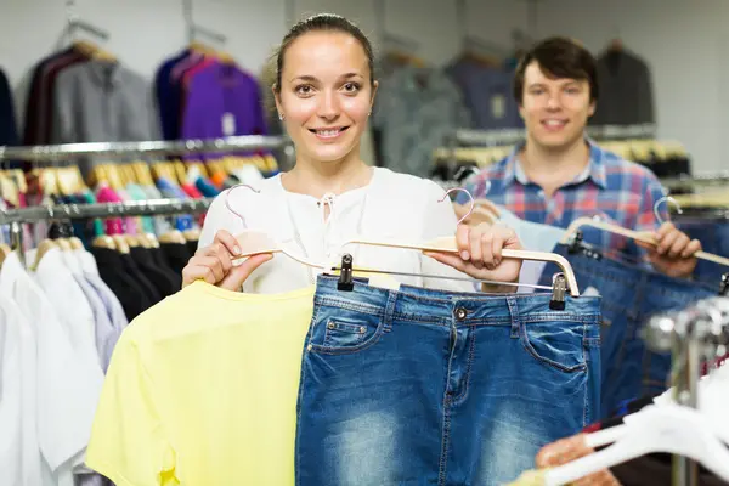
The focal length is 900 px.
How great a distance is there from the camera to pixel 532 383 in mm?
1420

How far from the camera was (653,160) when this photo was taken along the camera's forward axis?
429 cm

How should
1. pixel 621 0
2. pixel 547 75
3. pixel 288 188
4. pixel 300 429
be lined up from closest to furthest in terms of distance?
1. pixel 300 429
2. pixel 288 188
3. pixel 547 75
4. pixel 621 0

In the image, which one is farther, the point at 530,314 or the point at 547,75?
the point at 547,75

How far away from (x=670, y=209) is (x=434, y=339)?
1.55 metres

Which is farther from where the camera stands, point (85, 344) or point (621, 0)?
point (621, 0)

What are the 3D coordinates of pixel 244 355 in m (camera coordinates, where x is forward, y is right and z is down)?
(1.43, -0.19, 0.18)

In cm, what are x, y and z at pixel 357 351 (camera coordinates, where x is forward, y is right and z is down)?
(140, -1, 17)

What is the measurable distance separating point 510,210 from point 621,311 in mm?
473

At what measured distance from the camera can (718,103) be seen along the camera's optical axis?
15.1 feet

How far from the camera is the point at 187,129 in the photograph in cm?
451

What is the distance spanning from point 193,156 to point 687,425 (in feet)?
12.0

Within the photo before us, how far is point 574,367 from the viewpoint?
1.39 m

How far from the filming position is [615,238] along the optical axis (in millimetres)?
2193

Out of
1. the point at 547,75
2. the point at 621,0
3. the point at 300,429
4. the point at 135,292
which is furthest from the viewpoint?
the point at 621,0

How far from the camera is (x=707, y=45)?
4.64 metres

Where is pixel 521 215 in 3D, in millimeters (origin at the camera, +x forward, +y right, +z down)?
(2395, 420, -73)

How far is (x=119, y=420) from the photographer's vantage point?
55.2 inches

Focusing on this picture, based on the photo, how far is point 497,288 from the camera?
153 centimetres

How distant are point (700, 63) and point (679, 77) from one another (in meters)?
0.19

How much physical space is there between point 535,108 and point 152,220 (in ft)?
3.80

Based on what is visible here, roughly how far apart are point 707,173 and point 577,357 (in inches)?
143

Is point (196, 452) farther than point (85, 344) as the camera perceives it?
No
